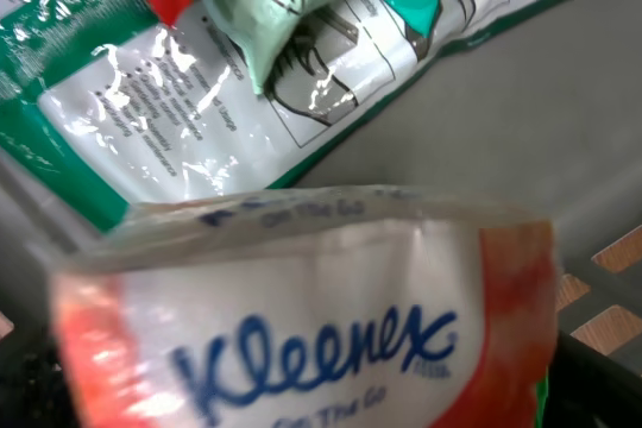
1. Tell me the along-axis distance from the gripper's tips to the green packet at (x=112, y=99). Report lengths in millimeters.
About 51 mm.
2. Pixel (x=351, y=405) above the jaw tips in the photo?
No.
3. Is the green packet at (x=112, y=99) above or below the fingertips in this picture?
Above.
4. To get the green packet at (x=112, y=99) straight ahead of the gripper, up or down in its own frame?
Up.
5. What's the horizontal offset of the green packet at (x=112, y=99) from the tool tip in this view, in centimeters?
Left: 7.2 cm.
